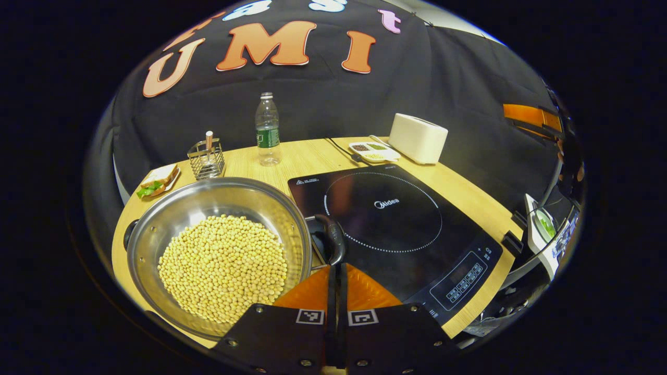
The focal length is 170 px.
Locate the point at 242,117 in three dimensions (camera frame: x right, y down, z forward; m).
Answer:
(-0.363, -0.336, 0.535)

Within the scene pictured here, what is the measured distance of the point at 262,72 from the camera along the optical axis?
444mm

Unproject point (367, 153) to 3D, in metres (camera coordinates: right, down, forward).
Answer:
(0.108, -0.134, 0.500)

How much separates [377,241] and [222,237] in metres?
0.22

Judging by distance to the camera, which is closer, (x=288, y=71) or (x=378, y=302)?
(x=378, y=302)

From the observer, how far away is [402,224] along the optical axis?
218 mm

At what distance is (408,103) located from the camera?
2.084 ft

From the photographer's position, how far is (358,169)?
34.0cm

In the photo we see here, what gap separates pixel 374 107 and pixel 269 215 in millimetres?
730

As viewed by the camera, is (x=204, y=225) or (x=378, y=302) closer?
(x=378, y=302)

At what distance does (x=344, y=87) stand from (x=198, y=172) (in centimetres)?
64.9

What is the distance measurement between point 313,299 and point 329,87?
734 millimetres

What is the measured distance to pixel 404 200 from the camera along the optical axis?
263 mm

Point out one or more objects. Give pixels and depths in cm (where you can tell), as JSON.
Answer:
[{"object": "steel pot", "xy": [156, 229]}, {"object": "plate", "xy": [170, 184]}, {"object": "black induction cooktop", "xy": [396, 224], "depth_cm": 21.9}, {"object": "white toaster", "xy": [418, 138], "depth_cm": 45.8}, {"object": "wire holder", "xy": [206, 159]}, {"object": "water bottle", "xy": [267, 130]}]

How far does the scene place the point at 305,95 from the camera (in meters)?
0.56

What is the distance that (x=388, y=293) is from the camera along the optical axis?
8.4cm

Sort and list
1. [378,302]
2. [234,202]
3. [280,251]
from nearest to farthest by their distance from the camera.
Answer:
[378,302] → [280,251] → [234,202]

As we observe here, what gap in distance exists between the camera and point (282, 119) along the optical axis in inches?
23.77
